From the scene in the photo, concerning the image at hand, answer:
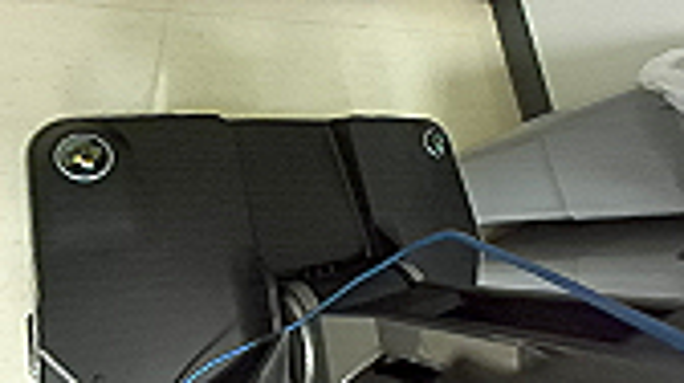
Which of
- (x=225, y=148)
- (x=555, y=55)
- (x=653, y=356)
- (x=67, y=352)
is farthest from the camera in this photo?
(x=555, y=55)

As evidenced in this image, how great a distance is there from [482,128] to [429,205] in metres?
0.701

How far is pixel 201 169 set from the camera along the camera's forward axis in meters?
0.467

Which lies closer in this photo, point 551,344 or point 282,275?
point 551,344

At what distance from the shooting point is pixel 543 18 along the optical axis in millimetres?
1218

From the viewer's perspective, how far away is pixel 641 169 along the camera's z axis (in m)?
0.663

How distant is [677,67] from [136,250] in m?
0.845

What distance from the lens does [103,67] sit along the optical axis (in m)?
0.694

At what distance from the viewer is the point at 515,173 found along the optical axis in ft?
2.710

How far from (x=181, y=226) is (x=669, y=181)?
78.6cm

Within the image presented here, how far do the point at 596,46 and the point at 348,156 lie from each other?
991 mm

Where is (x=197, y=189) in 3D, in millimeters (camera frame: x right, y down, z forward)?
(-179, -3, 459)

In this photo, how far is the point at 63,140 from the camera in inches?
15.80

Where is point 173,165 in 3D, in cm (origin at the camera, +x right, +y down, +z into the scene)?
(-20.8, -3.3, 45.5)

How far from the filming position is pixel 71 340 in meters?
0.374

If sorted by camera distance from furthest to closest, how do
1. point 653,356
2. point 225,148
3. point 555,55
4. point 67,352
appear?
point 555,55 > point 225,148 > point 67,352 > point 653,356

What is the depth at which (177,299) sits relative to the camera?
42.3 cm

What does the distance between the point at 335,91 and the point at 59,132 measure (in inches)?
26.00

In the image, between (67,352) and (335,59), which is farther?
(335,59)

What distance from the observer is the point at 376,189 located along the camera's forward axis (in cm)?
59.4

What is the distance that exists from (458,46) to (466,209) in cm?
76.5

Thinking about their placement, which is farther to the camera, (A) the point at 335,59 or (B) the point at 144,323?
(A) the point at 335,59

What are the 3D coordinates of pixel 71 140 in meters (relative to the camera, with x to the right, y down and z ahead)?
(-0.296, -0.056, 0.404)
